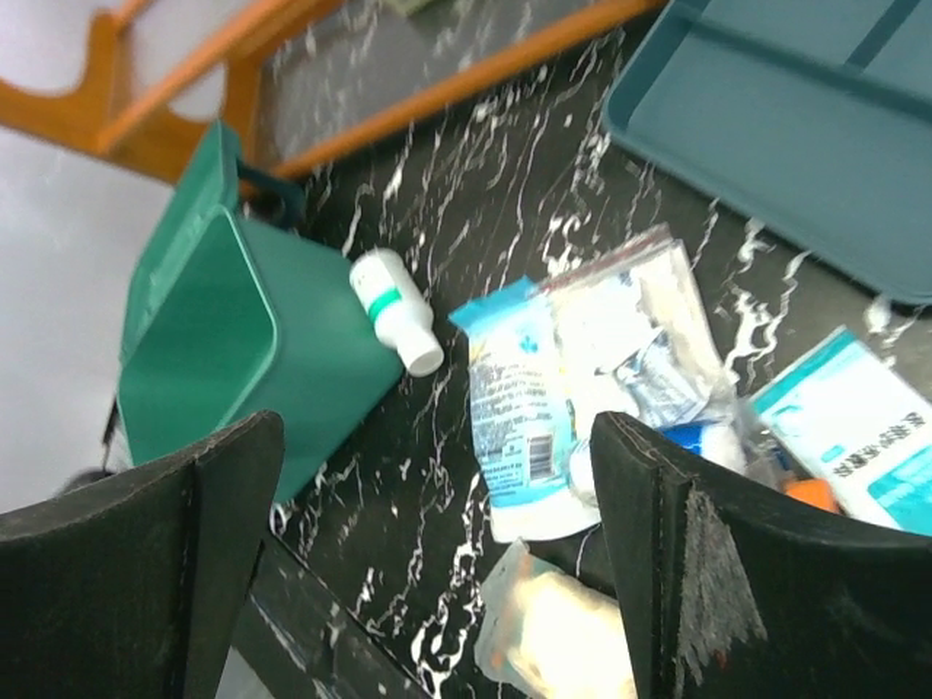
Q1. For alignment with the white bottle, is a left correction of the hand required? (Y/N)
A1. Y

Q2. Quick check: fingertips to the white bottle, along the approach axis, how far? Use a full sentence.
A2. The axial distance from the jaws to the white bottle is 0.212 m.

